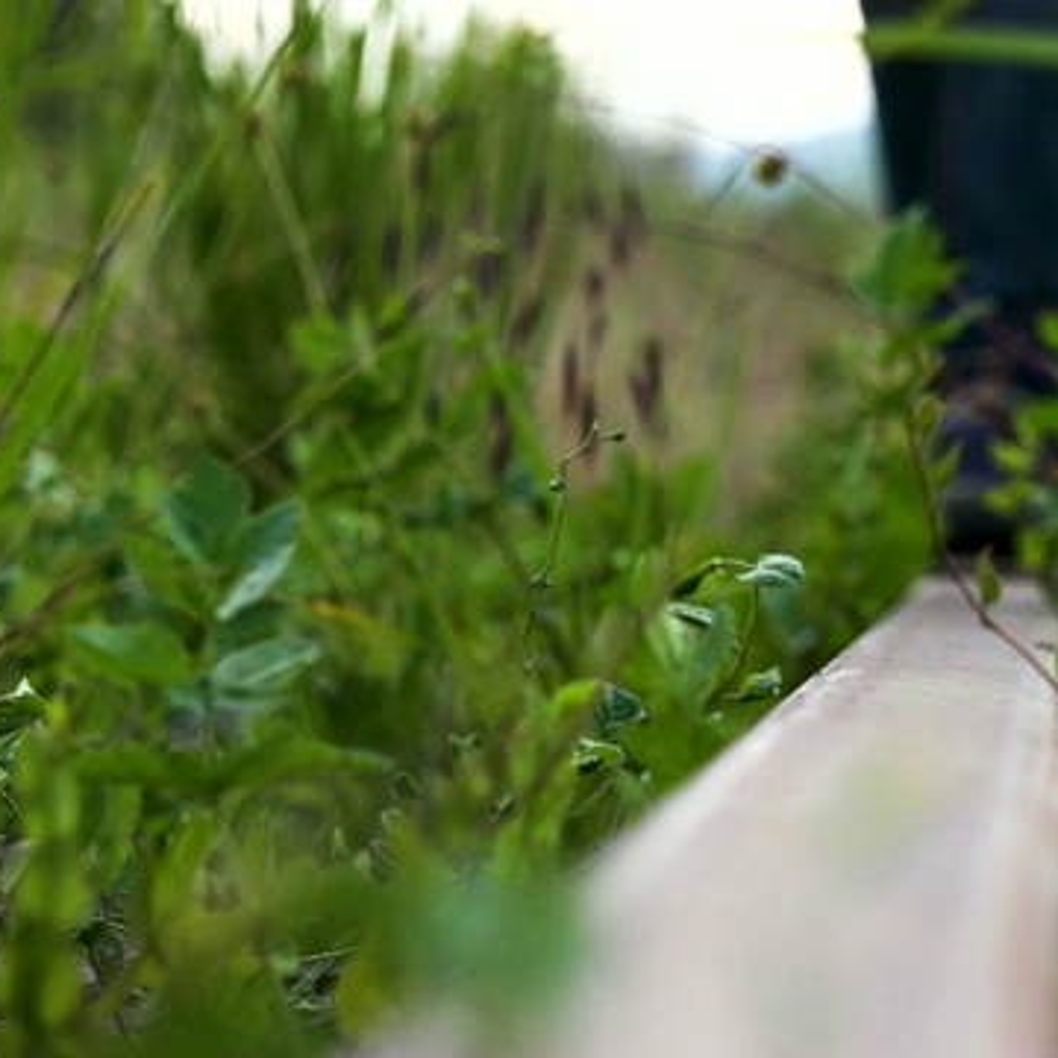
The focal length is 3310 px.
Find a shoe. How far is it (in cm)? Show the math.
Position in the image: (974, 474)
Endpoints: (971, 386), (977, 553)
Size in the image = sqrt((977 - 971)**2 + (553 - 386)**2) = 167 px
True size ~ 11.0 cm
Depth = focal length * true size / size in the image = 3310 * 11.0 / 167 = 218.0 cm
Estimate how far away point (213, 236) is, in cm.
234.3
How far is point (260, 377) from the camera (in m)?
2.329
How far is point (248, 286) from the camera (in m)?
2.334
